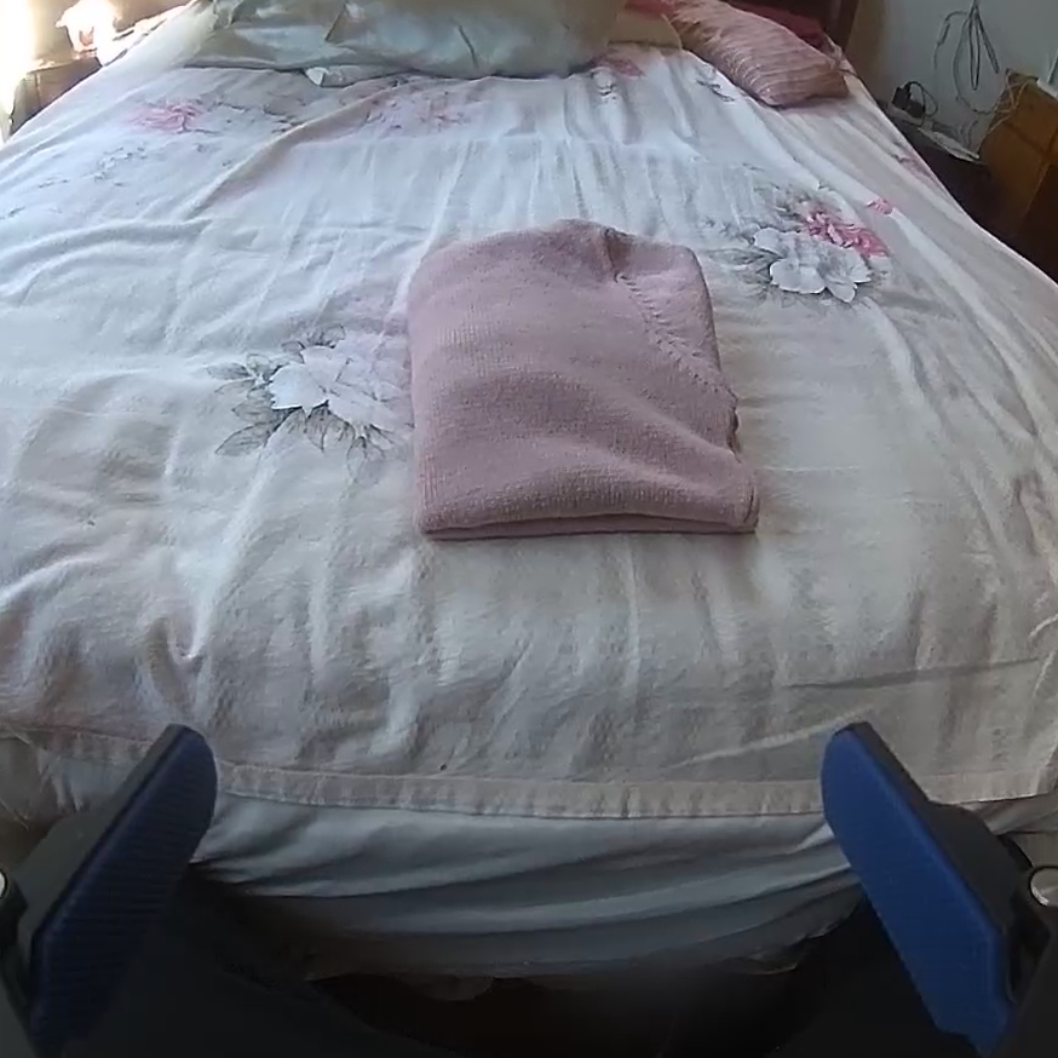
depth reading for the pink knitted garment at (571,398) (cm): 46.1
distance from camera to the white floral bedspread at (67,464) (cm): 41.4
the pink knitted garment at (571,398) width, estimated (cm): 20.9
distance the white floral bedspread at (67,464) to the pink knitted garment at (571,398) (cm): 32.8
